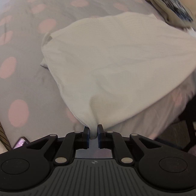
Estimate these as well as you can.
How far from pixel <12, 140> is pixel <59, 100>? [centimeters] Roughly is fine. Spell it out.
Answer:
Eighteen centimetres
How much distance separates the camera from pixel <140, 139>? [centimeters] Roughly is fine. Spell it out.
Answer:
Nine centimetres
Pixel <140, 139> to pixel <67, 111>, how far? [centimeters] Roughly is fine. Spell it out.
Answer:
Twenty-one centimetres
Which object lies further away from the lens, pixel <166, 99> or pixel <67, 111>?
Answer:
Pixel <166, 99>
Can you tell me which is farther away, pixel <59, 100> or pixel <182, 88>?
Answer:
Pixel <182, 88>
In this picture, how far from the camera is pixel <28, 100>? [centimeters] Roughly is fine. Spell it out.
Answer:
Twenty-five centimetres
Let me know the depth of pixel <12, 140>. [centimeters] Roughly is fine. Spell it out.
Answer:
Twenty-three centimetres
